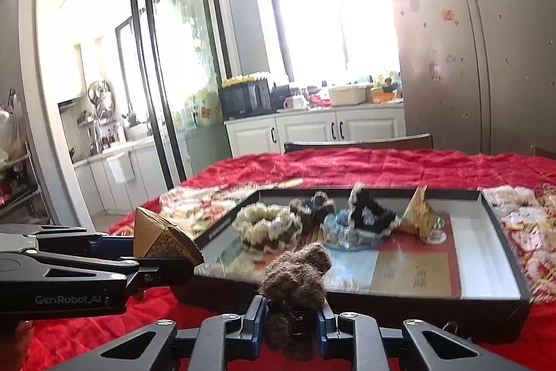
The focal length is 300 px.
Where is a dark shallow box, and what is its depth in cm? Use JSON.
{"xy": [490, 309], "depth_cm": 16.2}
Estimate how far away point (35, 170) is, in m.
1.079
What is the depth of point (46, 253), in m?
0.128
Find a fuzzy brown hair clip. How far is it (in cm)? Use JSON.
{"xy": [292, 287], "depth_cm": 12.3}
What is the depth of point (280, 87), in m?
2.089
